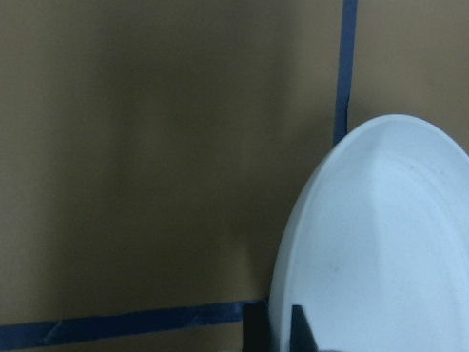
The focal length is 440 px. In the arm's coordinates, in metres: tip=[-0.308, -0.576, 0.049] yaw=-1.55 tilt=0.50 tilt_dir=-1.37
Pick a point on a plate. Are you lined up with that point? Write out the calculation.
Plate: at (399, 260)
Spot straight below the gripper: (213, 294)
Error right in the picture ~ 0.097 m
Error up in the picture ~ 0.008 m
Picture right, in the arm's axes = (cos(yaw), sin(yaw)) = (cos(-1.55), sin(-1.55)) = (0.021, -1.000)
Picture up, in the arm's axes = (-sin(yaw), cos(yaw)) = (1.000, 0.021)
Move = error right * picture right + error up * picture up = 0.097 * (0.021, -1.000) + 0.008 * (1.000, 0.021) = (0.010, -0.097) m
Target = tip + move = (-0.308, -0.576) + (0.010, -0.097) = (-0.298, -0.673) m
Distance to move = sqrt(0.010**2 + (-0.097)**2) = 0.098 m
Lined up (within 0.02 m)? 0.098 >= 0.02, so no
